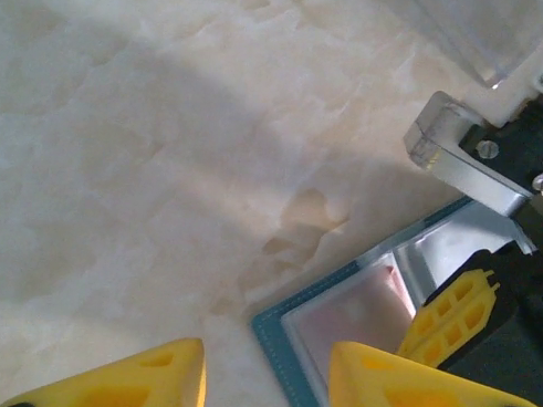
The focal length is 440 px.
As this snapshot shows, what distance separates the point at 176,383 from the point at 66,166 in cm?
13.8

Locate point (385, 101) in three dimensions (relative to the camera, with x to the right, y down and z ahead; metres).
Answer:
(0.058, -0.052, 0.223)

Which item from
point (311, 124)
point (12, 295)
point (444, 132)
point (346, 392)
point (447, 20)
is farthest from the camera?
point (447, 20)

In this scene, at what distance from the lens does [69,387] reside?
69mm

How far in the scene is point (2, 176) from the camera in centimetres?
17.5

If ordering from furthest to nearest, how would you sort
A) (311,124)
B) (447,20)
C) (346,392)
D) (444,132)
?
(447,20), (311,124), (444,132), (346,392)

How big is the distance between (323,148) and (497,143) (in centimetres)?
9.1

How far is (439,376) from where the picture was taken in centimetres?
7.4

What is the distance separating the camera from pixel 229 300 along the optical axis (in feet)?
0.65

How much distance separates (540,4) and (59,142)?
27.1 centimetres

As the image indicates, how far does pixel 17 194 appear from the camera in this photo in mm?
176

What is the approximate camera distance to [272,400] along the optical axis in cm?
19.9

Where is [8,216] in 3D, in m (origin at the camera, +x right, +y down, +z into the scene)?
(-0.108, 0.005, 0.174)

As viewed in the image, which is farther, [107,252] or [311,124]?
[311,124]

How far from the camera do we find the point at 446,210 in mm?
225

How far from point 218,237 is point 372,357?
0.12 meters

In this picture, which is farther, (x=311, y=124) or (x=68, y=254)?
(x=311, y=124)

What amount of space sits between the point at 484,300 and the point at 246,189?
108mm

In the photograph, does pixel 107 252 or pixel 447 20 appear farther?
pixel 447 20

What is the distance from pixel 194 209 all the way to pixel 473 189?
114 mm

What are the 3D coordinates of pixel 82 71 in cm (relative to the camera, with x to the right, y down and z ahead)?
(-8.1, -5.7, 18.5)

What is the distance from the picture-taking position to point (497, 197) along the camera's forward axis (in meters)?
0.14

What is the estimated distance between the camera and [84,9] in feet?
0.61
